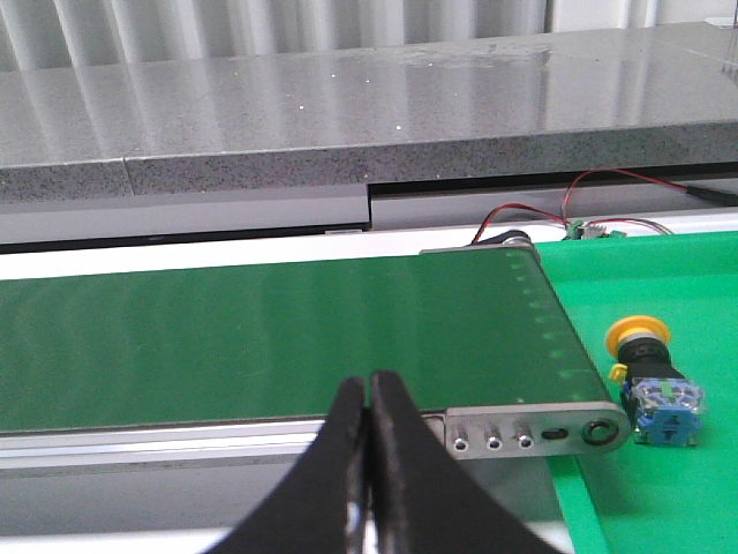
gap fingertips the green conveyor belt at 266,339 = 0.20m
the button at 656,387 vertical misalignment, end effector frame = Down 0.10m
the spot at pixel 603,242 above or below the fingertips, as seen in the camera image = Above
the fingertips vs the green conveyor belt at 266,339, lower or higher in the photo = Lower
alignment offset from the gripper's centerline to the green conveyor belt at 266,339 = Left 0.06m; down 0.08m
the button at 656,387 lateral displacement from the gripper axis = Right 0.16m
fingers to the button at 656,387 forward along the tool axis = 0.18m
